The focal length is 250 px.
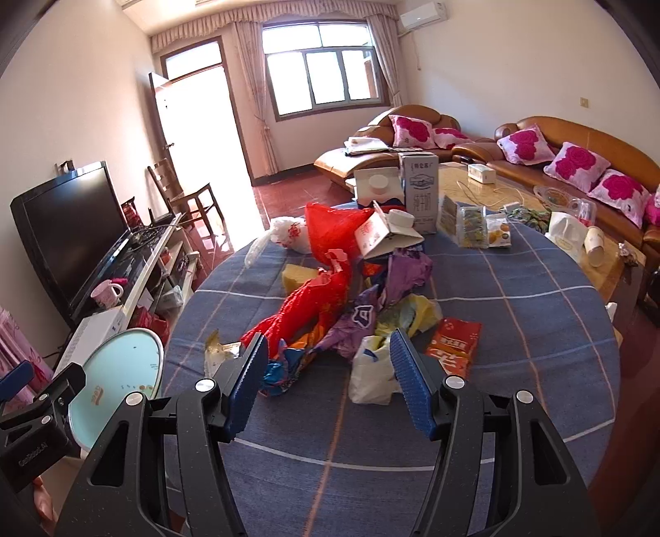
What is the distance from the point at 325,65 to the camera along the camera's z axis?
2851mm

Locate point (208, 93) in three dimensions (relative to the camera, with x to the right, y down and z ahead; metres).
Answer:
(-1.595, -2.388, 2.554)

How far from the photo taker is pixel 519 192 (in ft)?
2.685

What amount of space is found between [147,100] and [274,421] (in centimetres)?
322.6

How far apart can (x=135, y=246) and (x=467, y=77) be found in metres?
3.623

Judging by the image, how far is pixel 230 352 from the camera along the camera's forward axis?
9.38 inches

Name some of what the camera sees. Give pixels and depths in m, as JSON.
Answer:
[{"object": "white plastic bag", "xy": [371, 372], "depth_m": 0.158}, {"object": "round bench", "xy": [495, 298], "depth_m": 0.249}, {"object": "crumpled blue wrapper", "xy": [285, 368], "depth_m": 0.198}]

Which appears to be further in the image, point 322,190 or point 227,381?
point 322,190

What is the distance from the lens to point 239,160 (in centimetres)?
319.3

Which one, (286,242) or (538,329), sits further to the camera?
(286,242)

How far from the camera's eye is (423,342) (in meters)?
0.227

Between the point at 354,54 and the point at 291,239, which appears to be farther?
the point at 354,54

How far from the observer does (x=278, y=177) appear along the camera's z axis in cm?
343.4

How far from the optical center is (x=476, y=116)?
2.251 meters

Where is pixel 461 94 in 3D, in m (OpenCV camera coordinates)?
(1.689, -2.209, 2.285)

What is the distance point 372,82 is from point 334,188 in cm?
224.8

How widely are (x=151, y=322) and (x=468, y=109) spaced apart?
3619mm

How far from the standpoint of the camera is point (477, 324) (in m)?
0.204
